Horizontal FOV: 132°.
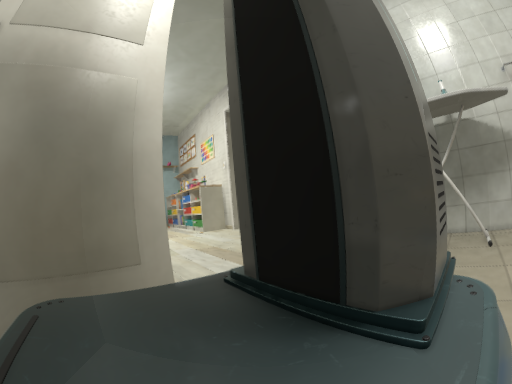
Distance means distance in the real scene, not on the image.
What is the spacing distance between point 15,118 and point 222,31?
2.64 m

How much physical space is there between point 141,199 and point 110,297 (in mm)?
520

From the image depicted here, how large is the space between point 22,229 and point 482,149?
7.685 feet

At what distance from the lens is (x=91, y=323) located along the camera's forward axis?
0.530 feet

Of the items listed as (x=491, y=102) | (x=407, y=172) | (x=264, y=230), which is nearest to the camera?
(x=407, y=172)

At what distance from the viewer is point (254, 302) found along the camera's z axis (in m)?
0.23

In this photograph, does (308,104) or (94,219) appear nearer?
(308,104)

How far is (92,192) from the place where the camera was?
0.57 metres

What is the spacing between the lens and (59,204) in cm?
48.5

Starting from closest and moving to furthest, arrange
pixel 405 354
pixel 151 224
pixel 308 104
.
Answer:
pixel 405 354 < pixel 308 104 < pixel 151 224

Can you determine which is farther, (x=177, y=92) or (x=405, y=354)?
(x=177, y=92)

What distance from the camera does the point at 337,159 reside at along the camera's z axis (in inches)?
6.61

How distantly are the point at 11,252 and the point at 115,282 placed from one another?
368 millimetres

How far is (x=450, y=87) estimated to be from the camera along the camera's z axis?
3.511 feet

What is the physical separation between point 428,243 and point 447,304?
0.252 ft

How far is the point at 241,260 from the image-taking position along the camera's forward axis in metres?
1.48

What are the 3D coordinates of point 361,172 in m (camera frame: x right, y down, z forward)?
(0.078, -0.014, 0.151)

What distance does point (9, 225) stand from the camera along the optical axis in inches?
13.65

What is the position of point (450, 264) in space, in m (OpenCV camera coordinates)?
(0.249, 0.093, 0.197)

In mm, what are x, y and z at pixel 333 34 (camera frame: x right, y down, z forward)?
(69, -139, 154)

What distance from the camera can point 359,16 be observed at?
0.15 m

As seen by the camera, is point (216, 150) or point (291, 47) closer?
point (291, 47)

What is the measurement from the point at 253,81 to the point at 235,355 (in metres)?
0.28
